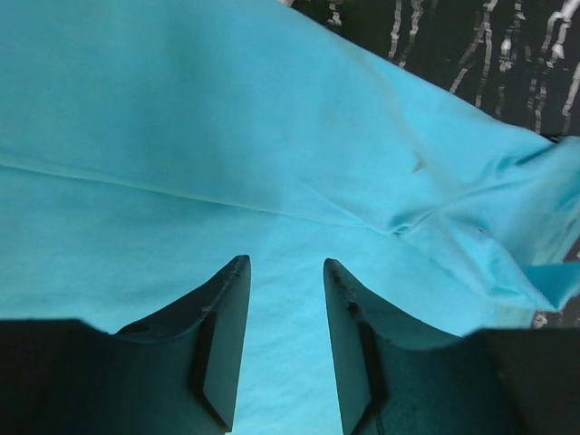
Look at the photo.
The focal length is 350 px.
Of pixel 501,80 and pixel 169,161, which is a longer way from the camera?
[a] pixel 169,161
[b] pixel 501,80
[b]
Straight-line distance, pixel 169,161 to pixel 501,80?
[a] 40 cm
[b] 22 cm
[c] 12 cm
[b]
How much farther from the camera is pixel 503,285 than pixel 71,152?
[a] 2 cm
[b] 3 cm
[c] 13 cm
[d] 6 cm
[c]
